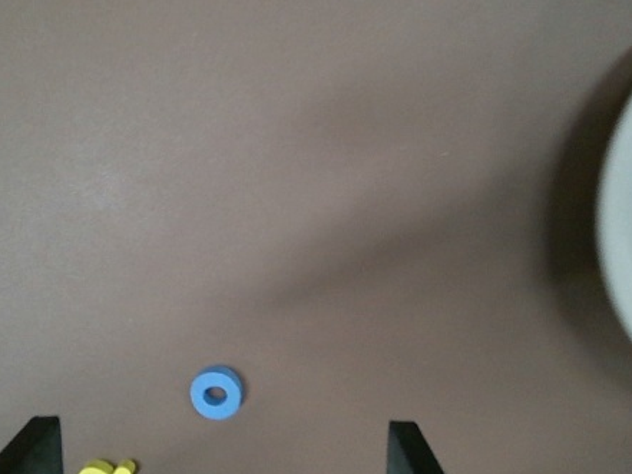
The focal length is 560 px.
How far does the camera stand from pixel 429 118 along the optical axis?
0.812 ft

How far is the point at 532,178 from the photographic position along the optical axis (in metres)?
0.252

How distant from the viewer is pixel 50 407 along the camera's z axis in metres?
0.276

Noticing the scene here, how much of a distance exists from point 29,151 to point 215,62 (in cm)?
9.8

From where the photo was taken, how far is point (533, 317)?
0.869 feet

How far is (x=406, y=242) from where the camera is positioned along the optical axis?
259 mm

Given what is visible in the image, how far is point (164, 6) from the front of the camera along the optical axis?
0.780 ft

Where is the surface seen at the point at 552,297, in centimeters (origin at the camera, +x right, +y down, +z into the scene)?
(10.7, 2.7, 26.3)

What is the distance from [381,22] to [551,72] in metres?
0.075

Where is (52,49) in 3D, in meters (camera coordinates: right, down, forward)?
(-0.120, -0.086, 0.241)

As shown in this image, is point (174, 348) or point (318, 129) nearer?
point (318, 129)

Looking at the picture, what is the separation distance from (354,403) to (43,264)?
16.7 cm

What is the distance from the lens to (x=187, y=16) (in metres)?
0.239

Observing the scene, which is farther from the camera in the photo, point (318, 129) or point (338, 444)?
point (338, 444)

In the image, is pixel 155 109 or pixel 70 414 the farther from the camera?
pixel 70 414

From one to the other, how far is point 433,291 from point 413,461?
0.467 ft

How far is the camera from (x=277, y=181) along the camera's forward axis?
0.253 meters

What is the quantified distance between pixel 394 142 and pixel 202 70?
3.59 inches

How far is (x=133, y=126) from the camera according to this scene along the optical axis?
0.248 metres

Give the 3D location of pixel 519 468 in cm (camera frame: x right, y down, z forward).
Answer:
(9.9, 11.4, 28.1)

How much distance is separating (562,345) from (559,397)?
0.026 m
